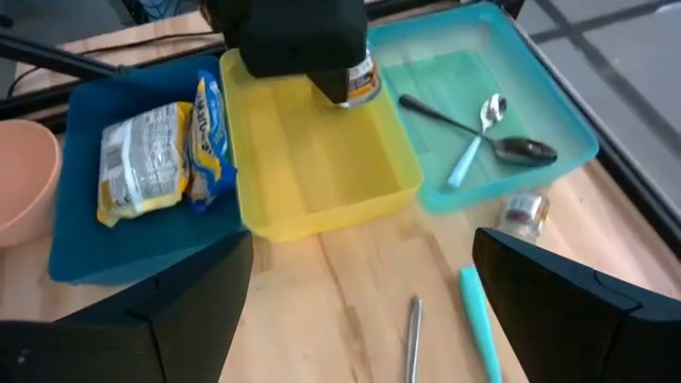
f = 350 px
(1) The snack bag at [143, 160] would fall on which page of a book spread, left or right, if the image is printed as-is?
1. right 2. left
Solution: 2. left
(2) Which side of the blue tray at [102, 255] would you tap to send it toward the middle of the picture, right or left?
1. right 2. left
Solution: 2. left
